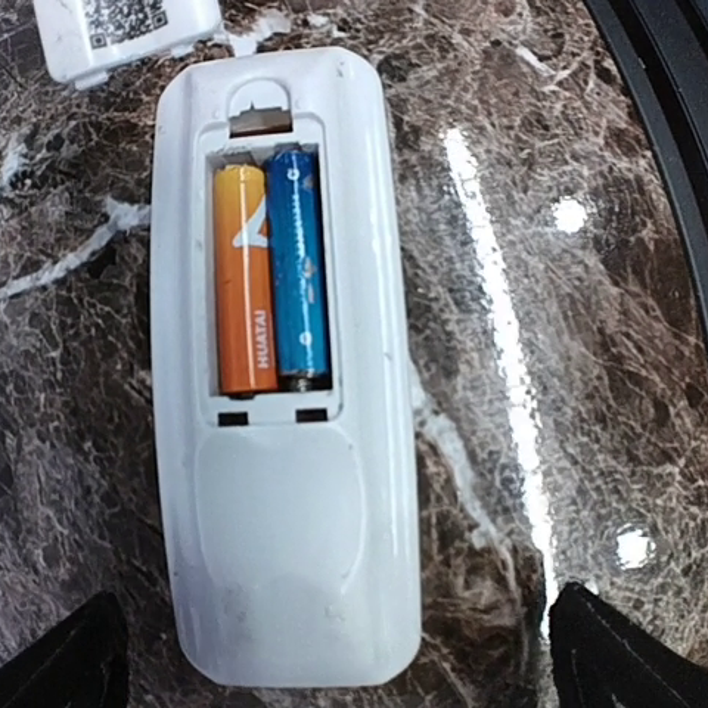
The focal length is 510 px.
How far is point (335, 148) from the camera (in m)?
0.087
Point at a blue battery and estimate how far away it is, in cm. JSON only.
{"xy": [297, 244], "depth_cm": 8.8}
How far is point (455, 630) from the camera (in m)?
0.099
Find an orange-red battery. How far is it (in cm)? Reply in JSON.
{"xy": [241, 224], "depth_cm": 8.9}
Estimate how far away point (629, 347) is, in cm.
10.2
